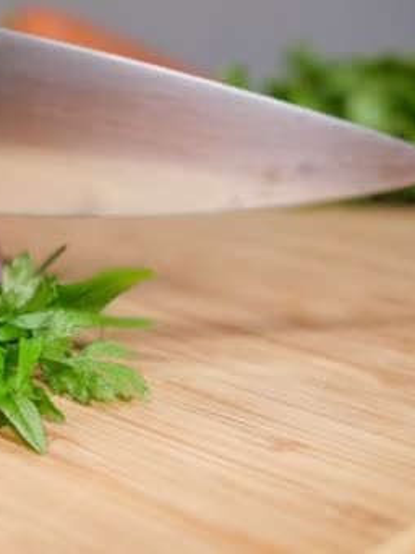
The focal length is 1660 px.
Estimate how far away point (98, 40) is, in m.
0.499
